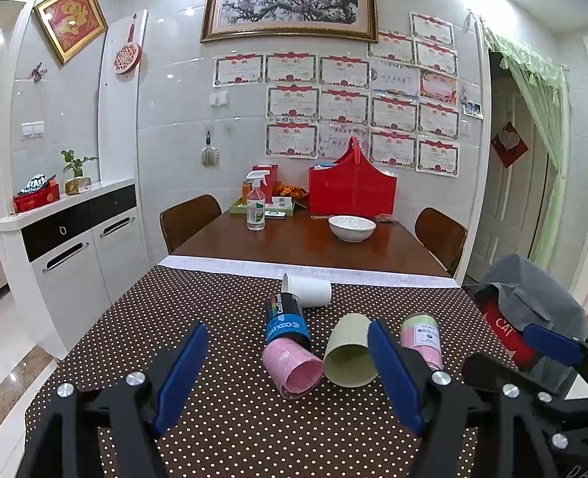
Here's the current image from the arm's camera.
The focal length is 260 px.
How much greater is the camera distance to the red box at (352, 189) than to the pink cup at (295, 366), in meters? Roughly is fine.
Answer:
approx. 0.91 m
How far back from the lens is point (133, 421), in meters? Roughly is fine.
Answer:
approx. 0.05 m
Which of these two is further from the camera: the white cabinet at (78, 243), the pale green cup at (348, 355)?
Answer:
the white cabinet
Next, the distance between the black-and-blue cup at (286, 319) and the green-pink liner at (421, 340). (Unit: meters) Roughly is fine.
Answer:
approx. 0.20 m
What depth would a depth sensor at the camera report for the black-and-blue cup at (286, 319), in meters? Roughly is fine.
Answer:
approx. 0.38 m
